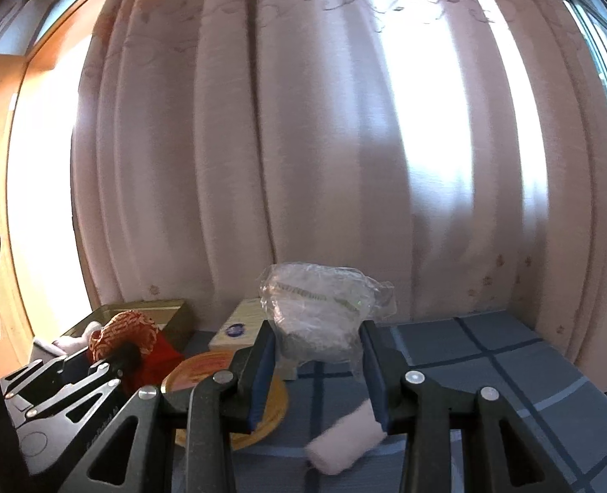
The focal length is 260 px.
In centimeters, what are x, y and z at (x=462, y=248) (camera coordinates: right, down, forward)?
(22.2, 0.1, 31.6)

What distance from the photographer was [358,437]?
146 millimetres

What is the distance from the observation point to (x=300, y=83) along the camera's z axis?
0.28 metres

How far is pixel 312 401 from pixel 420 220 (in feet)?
0.83

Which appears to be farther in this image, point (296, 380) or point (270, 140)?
point (270, 140)

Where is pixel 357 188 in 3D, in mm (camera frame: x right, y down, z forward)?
(64, -70, 303)

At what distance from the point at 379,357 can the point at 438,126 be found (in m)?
0.32

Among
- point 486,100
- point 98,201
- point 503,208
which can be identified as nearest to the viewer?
point 486,100

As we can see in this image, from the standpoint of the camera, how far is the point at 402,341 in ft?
1.00

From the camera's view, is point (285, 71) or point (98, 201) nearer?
point (285, 71)

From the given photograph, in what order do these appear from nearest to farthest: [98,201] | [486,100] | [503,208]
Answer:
[486,100]
[503,208]
[98,201]

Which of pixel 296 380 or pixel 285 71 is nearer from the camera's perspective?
pixel 296 380

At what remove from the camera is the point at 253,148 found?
313 millimetres

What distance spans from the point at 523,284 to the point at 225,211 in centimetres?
47.6

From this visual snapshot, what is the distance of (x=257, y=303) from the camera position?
345 millimetres

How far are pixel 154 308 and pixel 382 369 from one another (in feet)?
1.33

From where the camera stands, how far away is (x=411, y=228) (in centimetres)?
31.0

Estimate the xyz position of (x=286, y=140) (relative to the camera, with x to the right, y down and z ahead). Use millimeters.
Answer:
(-22, -132, 306)

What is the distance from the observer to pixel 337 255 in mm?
336

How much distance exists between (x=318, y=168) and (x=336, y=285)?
21.9 centimetres

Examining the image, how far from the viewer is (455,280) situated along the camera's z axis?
32.8 cm

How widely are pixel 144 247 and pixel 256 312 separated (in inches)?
7.98

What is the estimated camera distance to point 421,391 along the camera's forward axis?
0.205 ft
